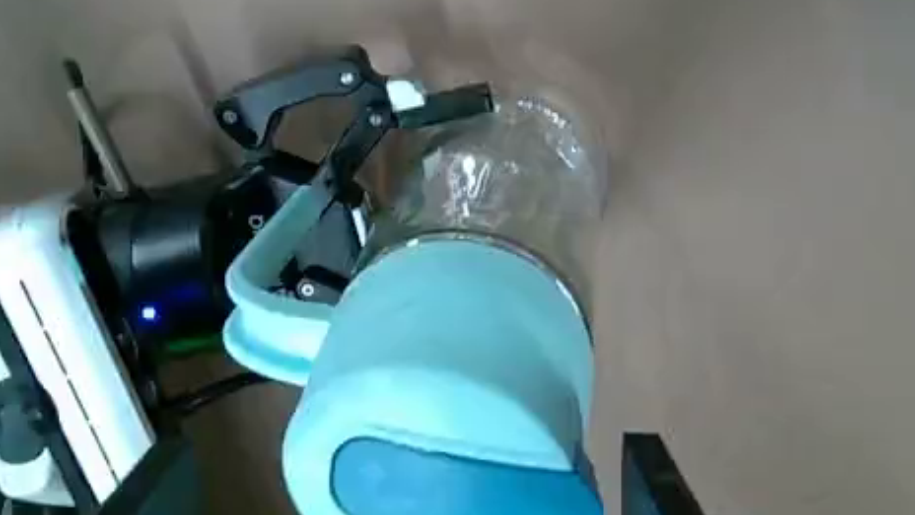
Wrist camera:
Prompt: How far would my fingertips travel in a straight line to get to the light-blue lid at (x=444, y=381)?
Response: 25 mm

